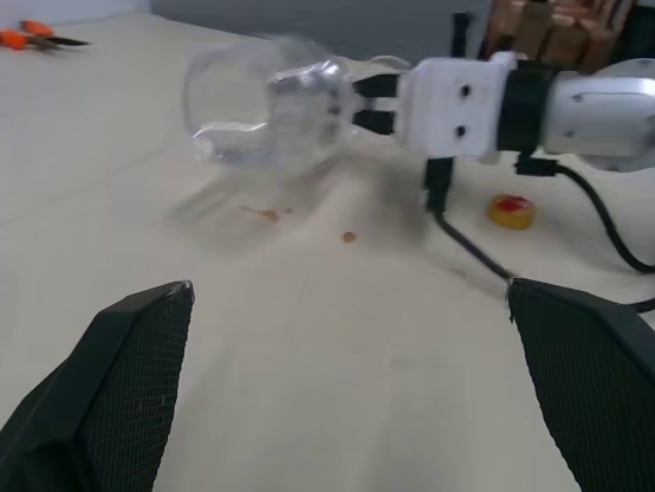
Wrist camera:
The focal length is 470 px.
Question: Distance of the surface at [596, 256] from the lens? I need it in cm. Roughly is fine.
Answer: It's 31 centimetres away.

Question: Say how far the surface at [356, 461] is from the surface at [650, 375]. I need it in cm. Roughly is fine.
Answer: It comes to 14 centimetres.

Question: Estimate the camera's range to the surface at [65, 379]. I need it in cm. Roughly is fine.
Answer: About 6 centimetres from the camera.

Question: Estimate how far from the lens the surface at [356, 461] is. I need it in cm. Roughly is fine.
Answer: The camera is 18 centimetres from the surface at [356, 461].

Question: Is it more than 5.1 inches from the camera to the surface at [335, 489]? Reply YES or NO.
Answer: YES

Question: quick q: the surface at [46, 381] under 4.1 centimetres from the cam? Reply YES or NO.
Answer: NO

